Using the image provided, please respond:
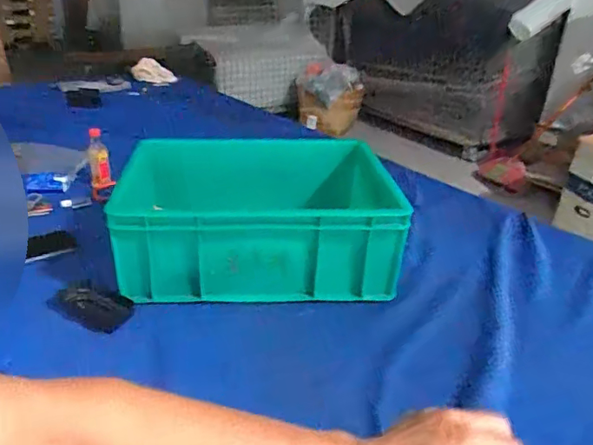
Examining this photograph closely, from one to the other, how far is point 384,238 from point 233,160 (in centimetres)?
38.6

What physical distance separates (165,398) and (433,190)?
82.4 centimetres

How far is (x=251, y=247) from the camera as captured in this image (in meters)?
0.663

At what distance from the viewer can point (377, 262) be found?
69.7 centimetres

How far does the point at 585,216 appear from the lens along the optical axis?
211.9 centimetres

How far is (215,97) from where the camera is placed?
1.690m

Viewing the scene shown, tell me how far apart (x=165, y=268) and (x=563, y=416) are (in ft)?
1.627

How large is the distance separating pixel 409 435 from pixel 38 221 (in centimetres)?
75.2

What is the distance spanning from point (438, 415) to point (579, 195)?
203.8cm

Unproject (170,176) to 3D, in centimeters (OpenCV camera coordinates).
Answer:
(-24.1, -8.7, 94.1)

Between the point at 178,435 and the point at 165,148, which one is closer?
the point at 178,435

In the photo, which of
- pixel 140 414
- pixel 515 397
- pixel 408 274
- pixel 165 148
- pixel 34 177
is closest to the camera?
pixel 140 414

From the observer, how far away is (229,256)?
0.667 meters

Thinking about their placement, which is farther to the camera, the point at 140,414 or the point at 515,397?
the point at 515,397

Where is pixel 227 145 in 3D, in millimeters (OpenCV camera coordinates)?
(-129, -142, 918)

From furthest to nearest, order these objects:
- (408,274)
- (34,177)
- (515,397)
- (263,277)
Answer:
1. (34,177)
2. (408,274)
3. (263,277)
4. (515,397)

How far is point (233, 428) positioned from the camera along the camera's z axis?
37.0 cm

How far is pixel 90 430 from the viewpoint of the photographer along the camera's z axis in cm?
32.1

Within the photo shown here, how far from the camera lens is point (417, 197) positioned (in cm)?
101.6

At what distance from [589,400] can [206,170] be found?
0.683m

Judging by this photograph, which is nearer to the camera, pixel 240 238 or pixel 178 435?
pixel 178 435

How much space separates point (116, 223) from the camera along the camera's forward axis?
24.39 inches

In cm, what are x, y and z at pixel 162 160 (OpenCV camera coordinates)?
(-24.5, -11.4, 90.3)
